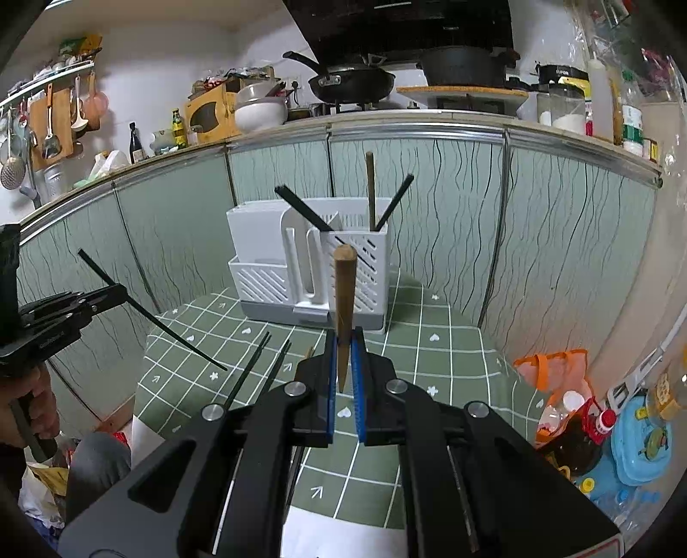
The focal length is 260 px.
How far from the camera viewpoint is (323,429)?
0.217 feet

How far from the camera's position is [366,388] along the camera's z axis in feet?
0.271

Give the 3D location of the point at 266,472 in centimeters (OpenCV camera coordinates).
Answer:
(-1.7, 4.6, 4.7)

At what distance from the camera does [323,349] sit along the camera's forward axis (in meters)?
0.366

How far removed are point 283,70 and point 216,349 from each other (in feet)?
4.847

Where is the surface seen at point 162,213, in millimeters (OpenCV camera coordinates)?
(-572, -196, 689)

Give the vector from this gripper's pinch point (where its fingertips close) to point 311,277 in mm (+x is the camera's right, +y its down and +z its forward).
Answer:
(-40, -33, 230)

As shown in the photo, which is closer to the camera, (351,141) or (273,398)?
(273,398)

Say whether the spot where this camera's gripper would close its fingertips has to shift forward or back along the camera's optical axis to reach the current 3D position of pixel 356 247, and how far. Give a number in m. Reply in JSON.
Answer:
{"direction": "forward", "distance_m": 0.188}

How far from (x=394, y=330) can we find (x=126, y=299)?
1.159 ft

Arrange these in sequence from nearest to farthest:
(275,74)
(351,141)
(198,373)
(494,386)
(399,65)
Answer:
(494,386) → (198,373) → (351,141) → (399,65) → (275,74)

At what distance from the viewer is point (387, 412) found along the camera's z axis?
0.073 m

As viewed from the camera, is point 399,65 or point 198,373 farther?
point 399,65

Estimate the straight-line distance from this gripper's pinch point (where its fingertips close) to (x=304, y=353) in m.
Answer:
0.250

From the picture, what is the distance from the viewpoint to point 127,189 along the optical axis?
0.560 m

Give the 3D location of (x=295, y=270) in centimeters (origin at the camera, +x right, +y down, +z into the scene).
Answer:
(-6.4, -0.5, 36.9)

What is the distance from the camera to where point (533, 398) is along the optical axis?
10.37 inches

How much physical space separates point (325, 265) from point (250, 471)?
0.305 metres

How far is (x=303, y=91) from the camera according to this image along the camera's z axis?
115.0 centimetres

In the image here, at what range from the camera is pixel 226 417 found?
0.064m

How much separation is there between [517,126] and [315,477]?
669mm

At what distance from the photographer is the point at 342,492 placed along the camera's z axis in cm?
19.1

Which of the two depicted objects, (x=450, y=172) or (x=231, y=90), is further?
(x=231, y=90)

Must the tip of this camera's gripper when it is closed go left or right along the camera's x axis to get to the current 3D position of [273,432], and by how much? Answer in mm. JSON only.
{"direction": "left", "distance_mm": 19}

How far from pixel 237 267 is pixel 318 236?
143mm

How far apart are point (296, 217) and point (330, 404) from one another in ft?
0.997

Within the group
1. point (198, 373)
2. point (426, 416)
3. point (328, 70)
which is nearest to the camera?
point (426, 416)
